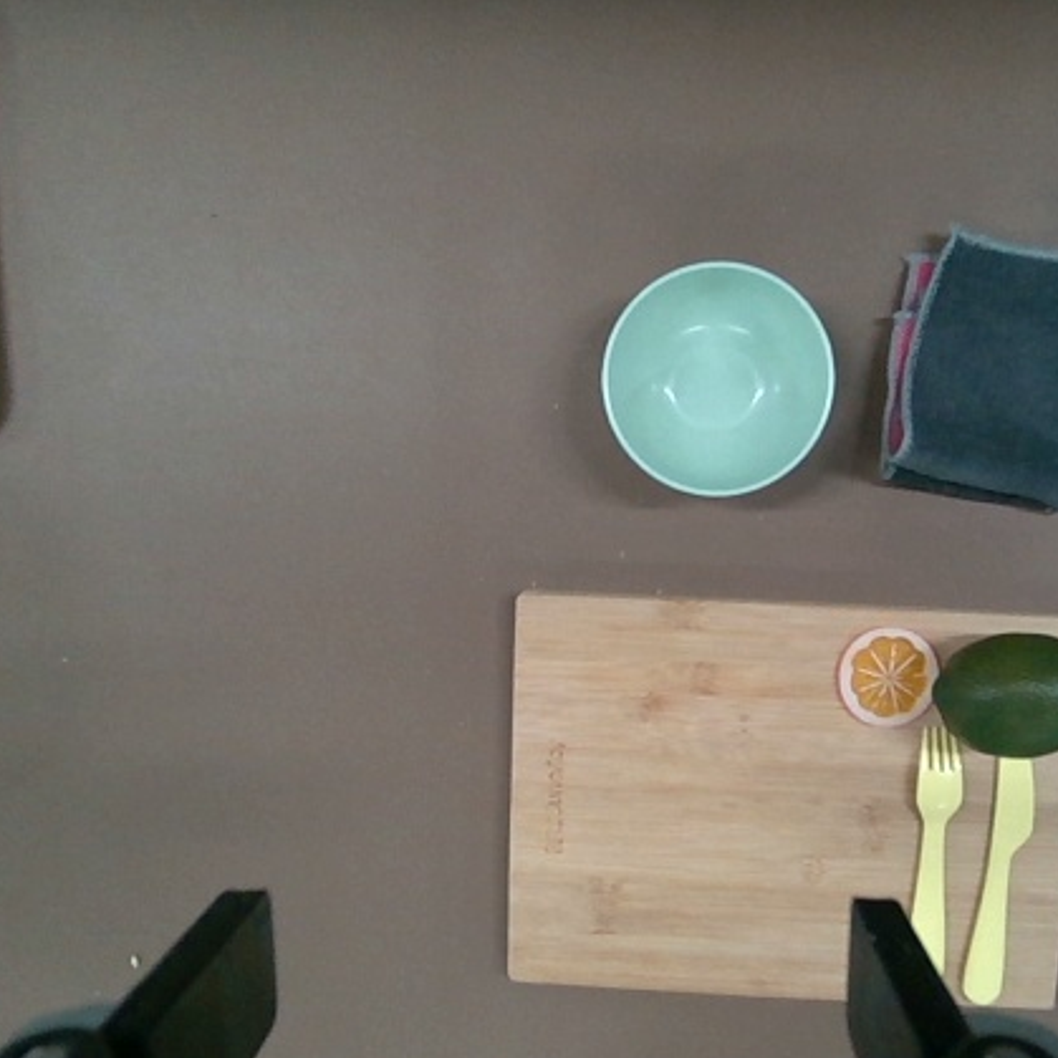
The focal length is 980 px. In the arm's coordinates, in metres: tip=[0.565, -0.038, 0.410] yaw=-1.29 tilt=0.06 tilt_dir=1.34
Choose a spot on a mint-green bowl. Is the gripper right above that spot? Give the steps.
Mint-green bowl: pixel (720, 369)
Where the gripper would land: (645, 606)
Offset right in the image ≈ 0.044 m
Offset up in the image ≈ 0.133 m
Image right, in the arm's axes = (cos(yaw), sin(yaw)) = (cos(-1.29), sin(-1.29)) = (0.277, -0.961)
Image up, in the arm's axes = (-sin(yaw), cos(yaw)) = (0.961, 0.277)
Move = offset right × image right + offset up × image up = 0.044 × (0.277, -0.961) + 0.133 × (0.961, 0.277) = (0.140, -0.005) m
Goal = tip + move = (0.565, -0.038) + (0.140, -0.005) = (0.705, -0.043) m
Length of the move = √(0.140² + (-0.005)²) = 0.140 m
Lined up (within 0.02 m)? 0.140 ≥ 0.02, so no
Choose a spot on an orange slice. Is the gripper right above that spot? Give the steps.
Orange slice: pixel (890, 667)
Where the gripper would land: (645, 606)
Offset right in the image ≈ 0.139 m
Offset up in the image ≈ -0.036 m
Image right, in the arm's axes = (cos(yaw), sin(yaw)) = (cos(-1.29), sin(-1.29)) = (0.277, -0.961)
Image up, in the arm's axes = (-sin(yaw), cos(yaw)) = (0.961, 0.277)
Move = offset right × image right + offset up × image up = 0.139 × (0.277, -0.961) + (-0.036) × (0.961, 0.277) = (0.004, -0.144) m
Goal = tip + move = (0.565, -0.038) + (0.004, -0.144) = (0.569, -0.182) m
Length of the move = √(0.004² + (-0.144)²) = 0.144 m
Lined up (within 0.02 m)? 0.144 ≥ 0.02, so no
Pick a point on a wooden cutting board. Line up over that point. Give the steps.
Wooden cutting board: pixel (705, 811)
Where the gripper would land: (645, 606)
Offset right in the image ≈ 0.033 m
Offset up in the image ≈ -0.122 m
Image right, in the arm's axes = (cos(yaw), sin(yaw)) = (cos(-1.29), sin(-1.29)) = (0.277, -0.961)
Image up, in the arm's axes = (-sin(yaw), cos(yaw)) = (0.961, 0.277)
Move = offset right × image right + offset up × image up = 0.033 × (0.277, -0.961) + (-0.122) × (0.961, 0.277) = (-0.108, -0.066) m
Goal = tip + move = (0.565, -0.038) + (-0.108, -0.066) = (0.457, -0.104) m
Length of the move = √((-0.108)² + (-0.066)²) = 0.127 m
Lined up to begin with (within 0.02 m)? 0.127 ≥ 0.02, so no
